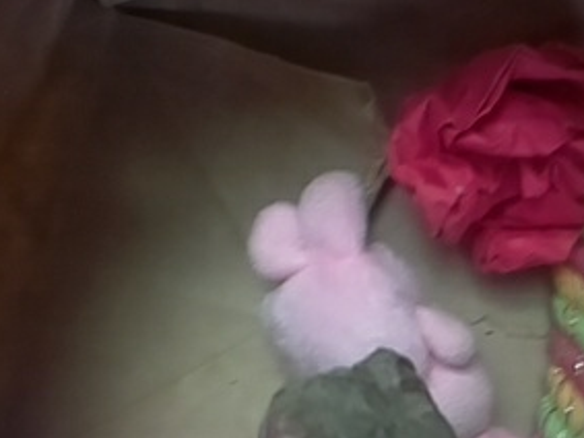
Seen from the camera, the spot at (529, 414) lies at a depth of 0.183 metres.
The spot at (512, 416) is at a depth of 0.183 metres.
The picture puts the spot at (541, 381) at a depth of 0.185 metres.
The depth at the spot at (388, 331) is 0.151 metres.
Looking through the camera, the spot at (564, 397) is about 0.177 metres away.
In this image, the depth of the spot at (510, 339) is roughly 0.189 metres.
